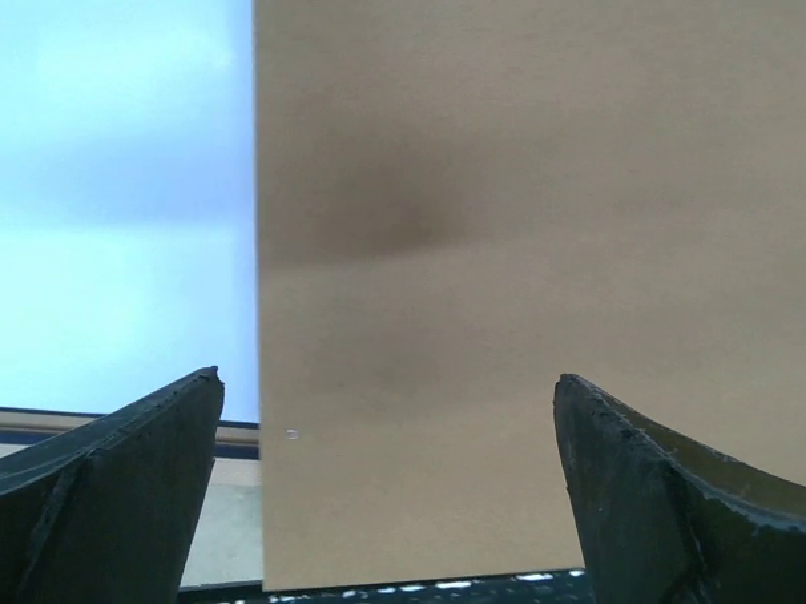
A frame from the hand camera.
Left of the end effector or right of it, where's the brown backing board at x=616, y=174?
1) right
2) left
1
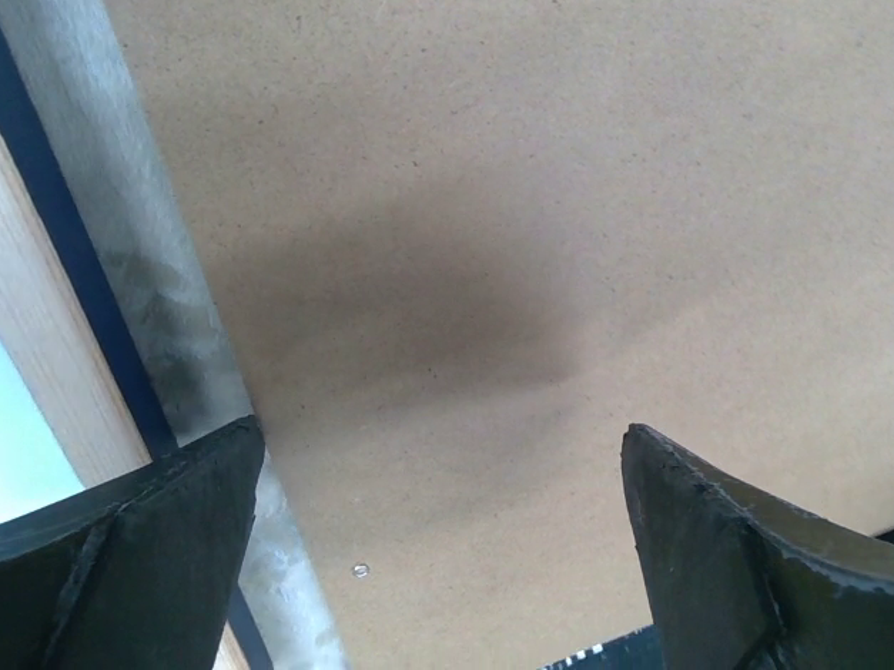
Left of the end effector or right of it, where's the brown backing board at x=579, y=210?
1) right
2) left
1
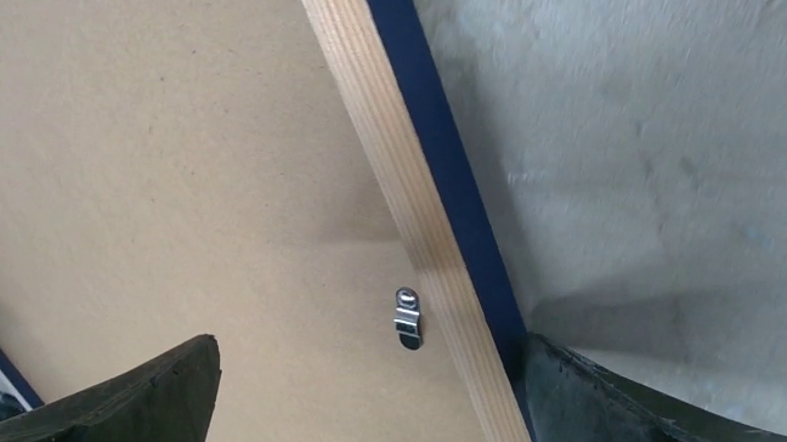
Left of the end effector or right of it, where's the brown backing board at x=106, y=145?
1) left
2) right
1
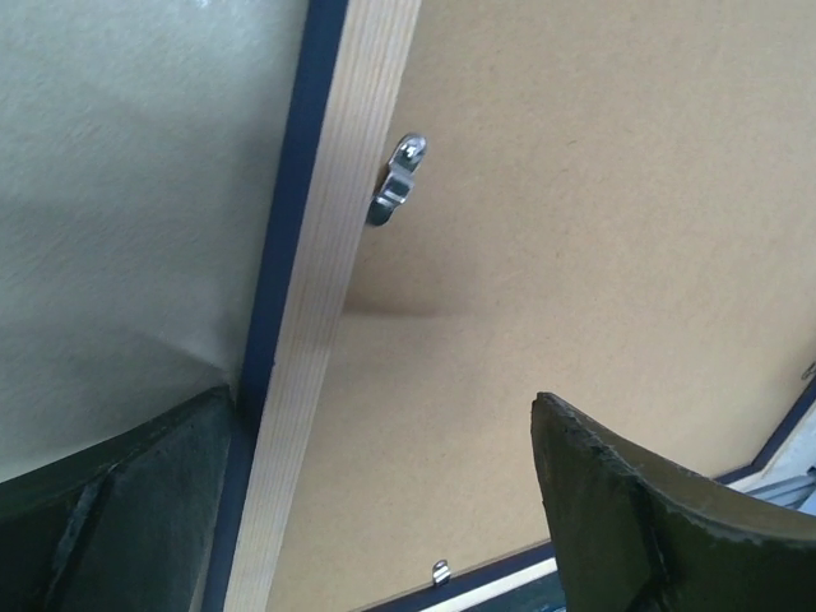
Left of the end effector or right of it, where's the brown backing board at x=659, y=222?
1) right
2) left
1
